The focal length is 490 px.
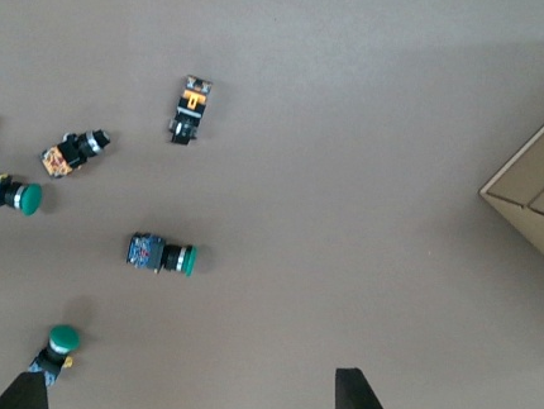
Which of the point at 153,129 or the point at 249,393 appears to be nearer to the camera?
the point at 153,129

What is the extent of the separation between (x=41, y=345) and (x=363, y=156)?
1.542 ft

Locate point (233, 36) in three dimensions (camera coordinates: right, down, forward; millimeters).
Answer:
(-44, -189, 544)

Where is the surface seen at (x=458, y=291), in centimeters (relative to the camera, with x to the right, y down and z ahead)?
(23.4, 11.0, 64.3)

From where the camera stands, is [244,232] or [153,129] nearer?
[153,129]

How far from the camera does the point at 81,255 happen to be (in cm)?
58.4

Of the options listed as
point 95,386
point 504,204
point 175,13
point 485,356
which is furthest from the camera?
point 485,356

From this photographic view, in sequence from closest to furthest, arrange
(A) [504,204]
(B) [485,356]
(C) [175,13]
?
(C) [175,13]
(A) [504,204]
(B) [485,356]

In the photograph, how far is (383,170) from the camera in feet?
1.958

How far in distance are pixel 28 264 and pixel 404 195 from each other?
46.7 cm

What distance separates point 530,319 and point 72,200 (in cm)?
59.7

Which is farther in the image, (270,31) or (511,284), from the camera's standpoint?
(511,284)

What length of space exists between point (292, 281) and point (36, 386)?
1.618 ft

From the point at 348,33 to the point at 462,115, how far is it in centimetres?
16.5

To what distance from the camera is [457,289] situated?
642 mm

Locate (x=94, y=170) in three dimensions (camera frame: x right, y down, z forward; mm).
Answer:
(-211, -41, 562)

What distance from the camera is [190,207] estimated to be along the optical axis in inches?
22.98

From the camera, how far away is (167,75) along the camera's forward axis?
1.792 ft

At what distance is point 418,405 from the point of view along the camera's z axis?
67.5cm

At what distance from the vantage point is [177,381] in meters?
0.636

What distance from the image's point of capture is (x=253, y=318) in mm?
625

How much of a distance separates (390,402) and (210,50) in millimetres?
508

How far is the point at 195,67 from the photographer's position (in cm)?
54.8
